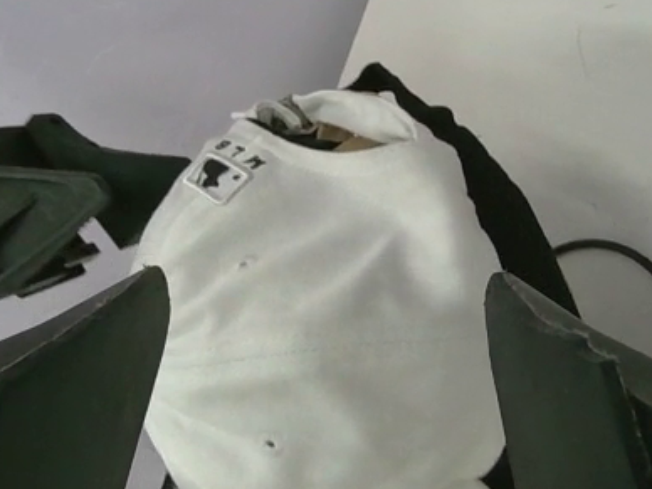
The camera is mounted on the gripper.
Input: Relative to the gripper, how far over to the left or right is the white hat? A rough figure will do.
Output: left by 3 mm
